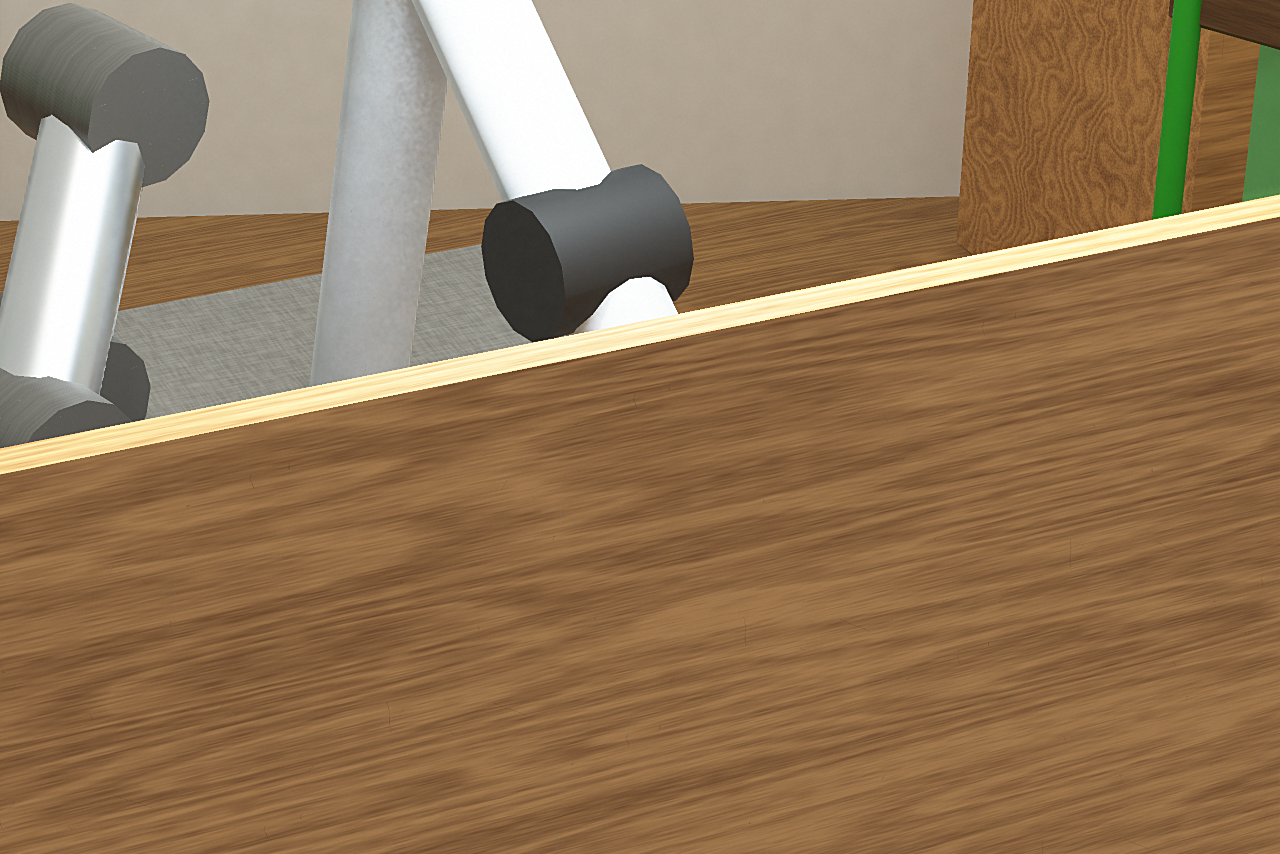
Looking at the point at (x=1191, y=197) and the point at (x=603, y=291), the one further back is the point at (x=1191, y=197).
The range from the camera to the point at (x=935, y=848) is 1.60 metres.
Depth-wise, of the point at (x=552, y=395) and the point at (x=484, y=178), the nearer is the point at (x=552, y=395).
The distance of the point at (x=365, y=102) from the point at (x=603, y=291) is about 0.25 metres.
Of the point at (x=365, y=102) and the point at (x=616, y=163), the one sitting further away is the point at (x=616, y=163).
Going straight from the point at (x=484, y=178) to the point at (x=1191, y=197) covers 1.02 metres.
